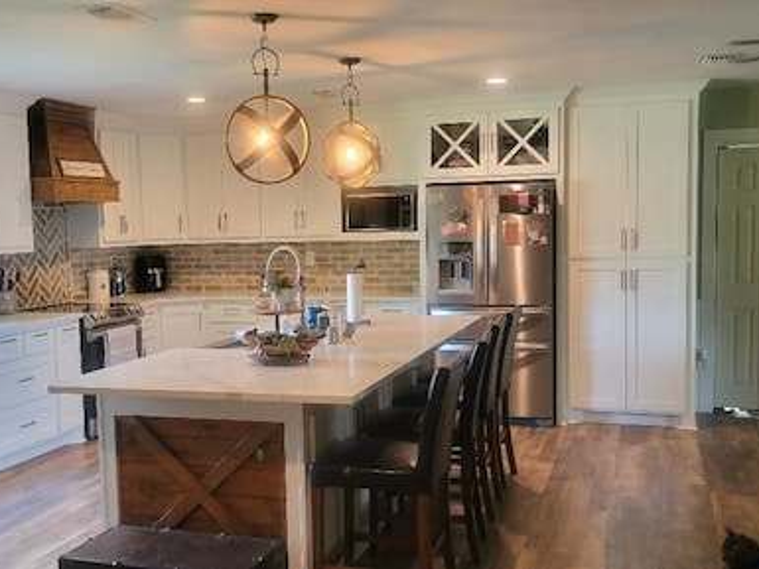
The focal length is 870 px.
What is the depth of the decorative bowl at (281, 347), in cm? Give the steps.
Opposite edges: (241, 340), (319, 341)
True size ≈ 31.4 cm
Size in the image = √((319 − 241)² + (341 − 340)²) = 78 px
Distance from the camera = focal length × true size ÷ size in the image = 870 × 31.4 ÷ 78 = 350.2 cm
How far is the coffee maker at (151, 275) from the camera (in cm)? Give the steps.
Opposite edges: (151, 252), (151, 292)
True size ≈ 35.1 cm
Size in the image = 292 − 252 = 40 px
Distance from the camera = focal length × true size ÷ size in the image = 870 × 35.1 ÷ 40 = 763.4 cm
